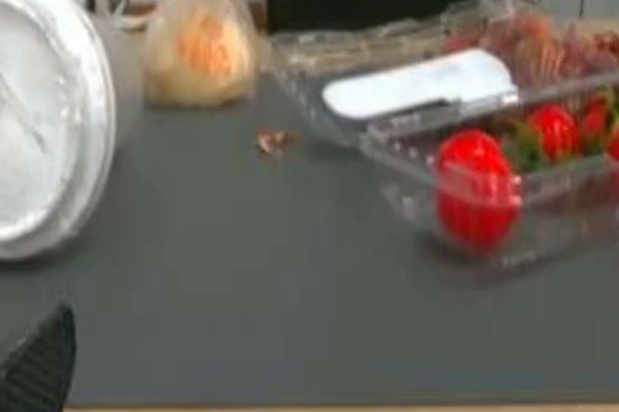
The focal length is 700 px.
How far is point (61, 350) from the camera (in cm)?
11.2
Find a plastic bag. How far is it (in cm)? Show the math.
Pixel: (203, 43)
Edge pixels: (147, 24), (252, 24)
Span in pixels = 252 - 147 = 105 px
Real span ~ 7.3 cm
Distance = focal length * real span / span in pixels = 700 * 7.3 / 105 = 48.7 cm
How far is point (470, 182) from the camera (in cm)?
26.8
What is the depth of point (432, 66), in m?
0.436
